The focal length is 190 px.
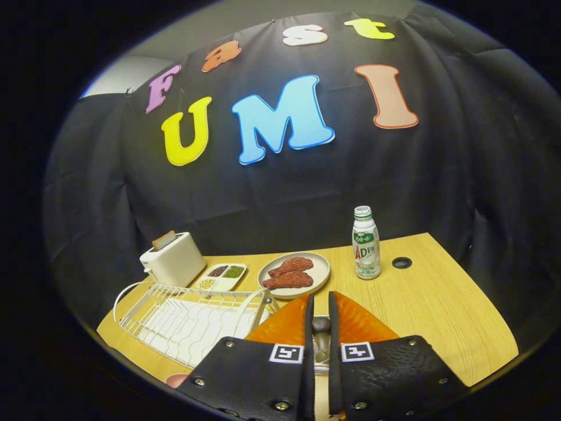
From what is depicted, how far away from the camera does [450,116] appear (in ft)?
1.224

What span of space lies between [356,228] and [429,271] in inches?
8.70

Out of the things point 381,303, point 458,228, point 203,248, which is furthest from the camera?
point 203,248

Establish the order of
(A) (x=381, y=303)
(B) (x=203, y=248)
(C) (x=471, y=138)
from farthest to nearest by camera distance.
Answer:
(B) (x=203, y=248)
(C) (x=471, y=138)
(A) (x=381, y=303)

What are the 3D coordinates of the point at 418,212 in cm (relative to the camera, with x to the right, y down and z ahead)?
(44.0, 0.4, 50.4)

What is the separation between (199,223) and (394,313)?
76.9 centimetres

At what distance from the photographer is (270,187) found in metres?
0.634

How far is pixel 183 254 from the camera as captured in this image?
0.590m

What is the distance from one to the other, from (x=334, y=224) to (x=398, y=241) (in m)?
0.216

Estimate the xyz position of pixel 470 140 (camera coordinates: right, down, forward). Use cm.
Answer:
(62.5, -30.0, 36.3)

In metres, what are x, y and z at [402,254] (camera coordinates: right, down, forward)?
(0.327, 0.137, 0.432)

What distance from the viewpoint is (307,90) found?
0.500 meters

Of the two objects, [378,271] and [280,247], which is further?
[280,247]

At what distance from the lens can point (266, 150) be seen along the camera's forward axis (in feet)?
1.991

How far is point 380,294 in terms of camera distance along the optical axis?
0.319 metres

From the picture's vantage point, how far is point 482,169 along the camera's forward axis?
350 mm

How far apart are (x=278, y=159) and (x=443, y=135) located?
0.564 meters

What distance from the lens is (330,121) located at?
19.88 inches

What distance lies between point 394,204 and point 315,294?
392 mm

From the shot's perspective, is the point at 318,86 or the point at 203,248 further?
the point at 203,248

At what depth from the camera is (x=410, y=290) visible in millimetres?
290

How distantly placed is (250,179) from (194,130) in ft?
1.211
